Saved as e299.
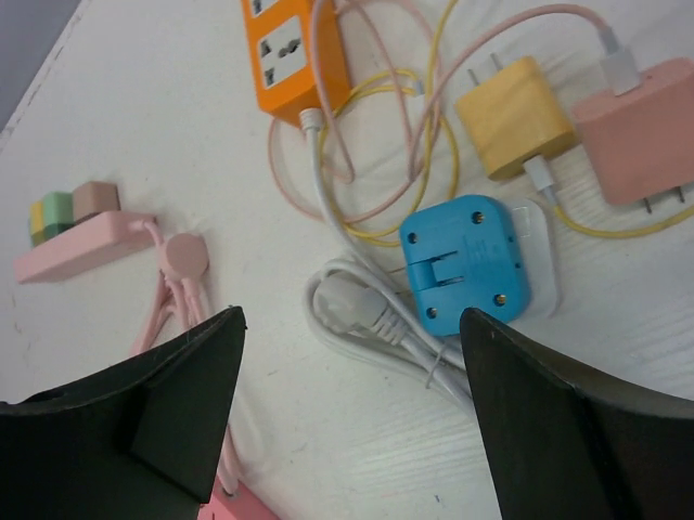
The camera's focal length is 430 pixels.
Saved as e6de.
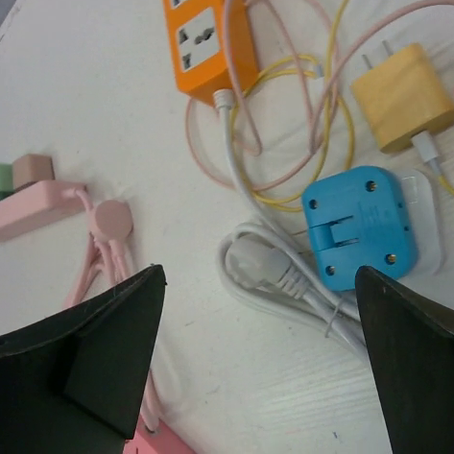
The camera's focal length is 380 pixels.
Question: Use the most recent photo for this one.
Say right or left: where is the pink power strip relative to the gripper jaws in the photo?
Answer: left

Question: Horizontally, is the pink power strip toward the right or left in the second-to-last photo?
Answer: left

